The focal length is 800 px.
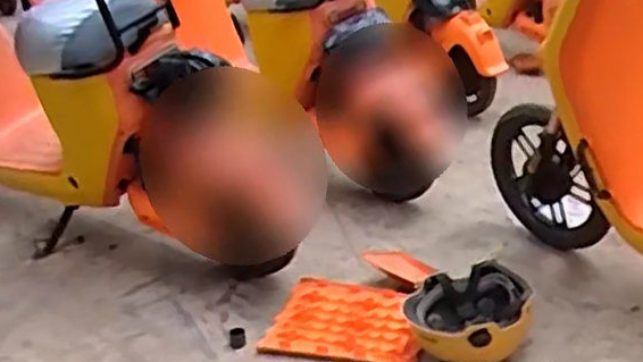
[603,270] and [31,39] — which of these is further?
[603,270]

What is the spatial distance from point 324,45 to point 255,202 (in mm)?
472

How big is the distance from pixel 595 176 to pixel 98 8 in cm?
106.8

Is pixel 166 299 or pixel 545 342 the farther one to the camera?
pixel 166 299

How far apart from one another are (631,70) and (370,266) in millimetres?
761

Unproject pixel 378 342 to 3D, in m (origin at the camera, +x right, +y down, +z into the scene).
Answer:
(0.118, 0.332, 1.653)

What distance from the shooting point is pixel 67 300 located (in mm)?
1825

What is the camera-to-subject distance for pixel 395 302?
5.765 feet

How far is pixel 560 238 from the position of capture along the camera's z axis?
193.2 cm

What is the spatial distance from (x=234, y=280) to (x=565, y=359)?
76.8cm

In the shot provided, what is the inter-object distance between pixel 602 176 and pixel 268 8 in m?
1.003

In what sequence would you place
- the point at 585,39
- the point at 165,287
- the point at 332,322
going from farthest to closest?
the point at 165,287, the point at 332,322, the point at 585,39

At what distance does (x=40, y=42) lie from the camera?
164.8cm

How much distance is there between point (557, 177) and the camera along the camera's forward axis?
6.379 feet

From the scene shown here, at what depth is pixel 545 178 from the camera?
1.955 metres

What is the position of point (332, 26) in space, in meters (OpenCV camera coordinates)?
(0.029, -0.420, 2.188)

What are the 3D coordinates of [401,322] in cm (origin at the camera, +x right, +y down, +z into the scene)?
(17.1, 30.4, 172.0)

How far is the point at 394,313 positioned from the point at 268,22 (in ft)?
3.045

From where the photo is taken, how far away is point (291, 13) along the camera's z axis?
7.130 ft

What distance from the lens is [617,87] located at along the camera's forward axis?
1603mm

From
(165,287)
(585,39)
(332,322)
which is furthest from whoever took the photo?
(165,287)

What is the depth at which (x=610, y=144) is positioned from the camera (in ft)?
5.471

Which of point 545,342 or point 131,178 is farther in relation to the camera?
point 131,178
